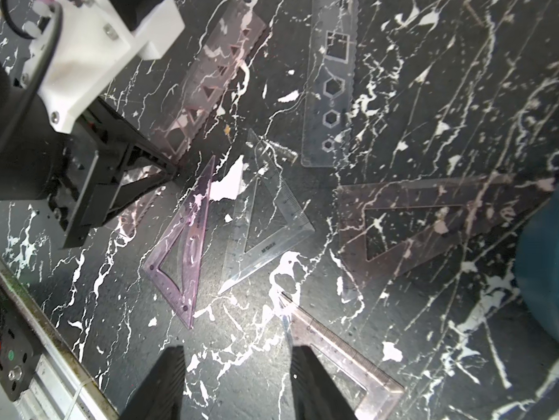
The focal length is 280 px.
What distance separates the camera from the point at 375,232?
7.30 inches

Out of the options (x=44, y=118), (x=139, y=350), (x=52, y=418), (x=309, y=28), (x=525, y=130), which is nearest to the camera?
(x=44, y=118)

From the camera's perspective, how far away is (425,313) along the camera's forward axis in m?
0.17

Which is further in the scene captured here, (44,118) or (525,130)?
(525,130)

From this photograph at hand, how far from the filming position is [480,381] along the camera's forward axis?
0.17 metres

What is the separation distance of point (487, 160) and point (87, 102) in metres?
0.22

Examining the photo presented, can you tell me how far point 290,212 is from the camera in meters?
0.20

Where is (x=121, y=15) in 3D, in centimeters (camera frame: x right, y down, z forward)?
(-8.6, -9.9, 13.7)

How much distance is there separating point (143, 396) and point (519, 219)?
0.626 ft

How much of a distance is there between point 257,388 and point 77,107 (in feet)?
0.67

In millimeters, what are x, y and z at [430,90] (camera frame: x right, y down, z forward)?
(89, -68, 182)

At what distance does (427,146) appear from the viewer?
180 millimetres

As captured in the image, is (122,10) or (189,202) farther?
(189,202)

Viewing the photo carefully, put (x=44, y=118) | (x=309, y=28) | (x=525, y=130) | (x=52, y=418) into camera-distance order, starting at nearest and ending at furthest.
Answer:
1. (x=44, y=118)
2. (x=525, y=130)
3. (x=309, y=28)
4. (x=52, y=418)

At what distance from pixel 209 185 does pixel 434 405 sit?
19.3 centimetres

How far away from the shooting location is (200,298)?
0.22 metres

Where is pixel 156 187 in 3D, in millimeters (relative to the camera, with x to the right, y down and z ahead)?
(-103, -18, 218)

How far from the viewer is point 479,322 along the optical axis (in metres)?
0.17

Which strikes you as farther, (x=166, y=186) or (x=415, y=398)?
(x=166, y=186)

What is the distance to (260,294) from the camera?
0.670ft

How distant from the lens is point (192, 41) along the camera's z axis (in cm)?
23.8

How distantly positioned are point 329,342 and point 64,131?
0.20 meters

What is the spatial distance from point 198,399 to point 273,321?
88 millimetres
